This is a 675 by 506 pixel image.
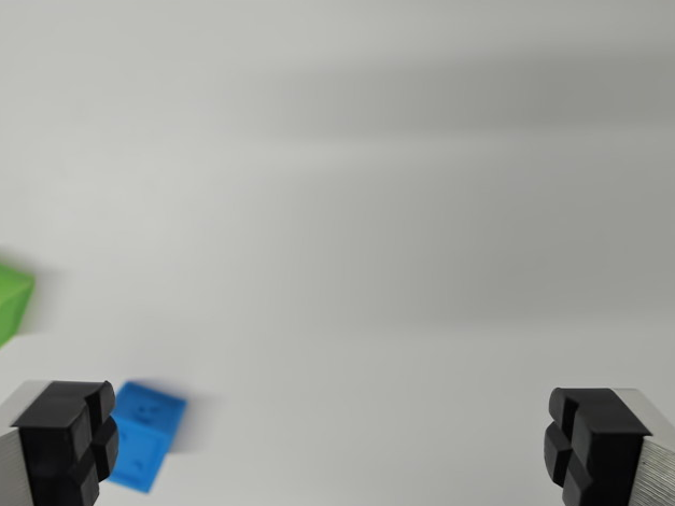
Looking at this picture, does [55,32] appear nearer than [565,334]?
Yes

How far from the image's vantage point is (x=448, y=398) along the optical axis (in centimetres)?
46.7

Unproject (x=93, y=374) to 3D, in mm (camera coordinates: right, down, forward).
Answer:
(-201, 100, 453)

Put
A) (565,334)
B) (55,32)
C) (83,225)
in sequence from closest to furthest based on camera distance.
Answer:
(55,32) < (83,225) < (565,334)

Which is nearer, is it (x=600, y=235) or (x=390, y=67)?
(x=390, y=67)

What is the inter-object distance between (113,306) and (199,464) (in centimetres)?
15.7

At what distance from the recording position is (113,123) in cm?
40.6

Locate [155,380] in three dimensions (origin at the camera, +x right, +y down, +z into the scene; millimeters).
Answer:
(-151, 106, 456)

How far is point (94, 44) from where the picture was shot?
0.393 m

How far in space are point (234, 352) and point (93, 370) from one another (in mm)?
116

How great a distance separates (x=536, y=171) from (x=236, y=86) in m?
0.237

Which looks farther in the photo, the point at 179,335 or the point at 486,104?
the point at 179,335

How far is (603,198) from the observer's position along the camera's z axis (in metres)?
0.429

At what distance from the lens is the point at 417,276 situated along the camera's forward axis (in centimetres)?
44.0

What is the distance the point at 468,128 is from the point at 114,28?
26.6 centimetres

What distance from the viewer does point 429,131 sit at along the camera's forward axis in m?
0.413

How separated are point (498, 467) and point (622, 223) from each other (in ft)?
0.773

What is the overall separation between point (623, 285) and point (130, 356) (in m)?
0.408

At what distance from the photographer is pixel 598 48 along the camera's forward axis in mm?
402

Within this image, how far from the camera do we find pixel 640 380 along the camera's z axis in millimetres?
468

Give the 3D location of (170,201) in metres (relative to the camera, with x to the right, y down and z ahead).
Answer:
(-0.128, -0.039, 0.421)

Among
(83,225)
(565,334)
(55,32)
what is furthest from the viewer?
(565,334)

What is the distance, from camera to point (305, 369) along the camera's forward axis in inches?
18.00
